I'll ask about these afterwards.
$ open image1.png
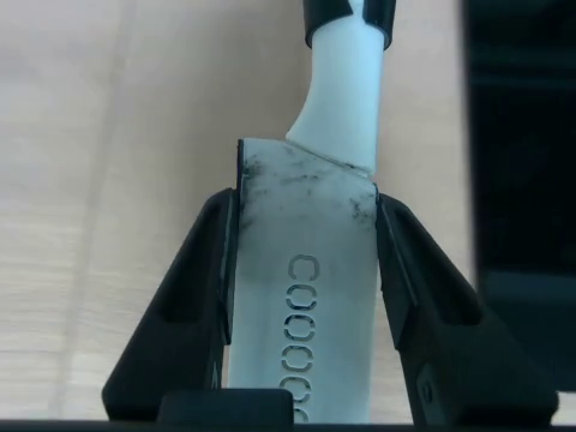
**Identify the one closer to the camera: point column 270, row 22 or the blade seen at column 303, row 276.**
blade seen at column 303, row 276

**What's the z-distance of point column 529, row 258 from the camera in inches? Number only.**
8.5

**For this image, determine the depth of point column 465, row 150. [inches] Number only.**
9.1

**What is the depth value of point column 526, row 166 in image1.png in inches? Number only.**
9.0

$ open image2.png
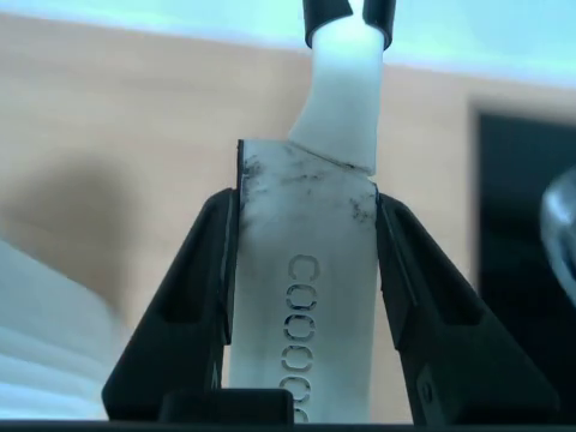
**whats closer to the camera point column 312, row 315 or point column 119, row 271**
point column 312, row 315

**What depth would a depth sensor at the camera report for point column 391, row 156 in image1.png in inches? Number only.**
9.0

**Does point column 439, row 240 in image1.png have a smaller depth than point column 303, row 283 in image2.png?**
No.

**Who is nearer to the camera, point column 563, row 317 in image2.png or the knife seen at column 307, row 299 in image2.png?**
knife seen at column 307, row 299 in image2.png

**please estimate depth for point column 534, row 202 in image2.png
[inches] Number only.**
17.8

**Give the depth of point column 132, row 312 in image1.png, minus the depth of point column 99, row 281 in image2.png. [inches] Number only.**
-7.9

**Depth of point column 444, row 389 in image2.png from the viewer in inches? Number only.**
2.9

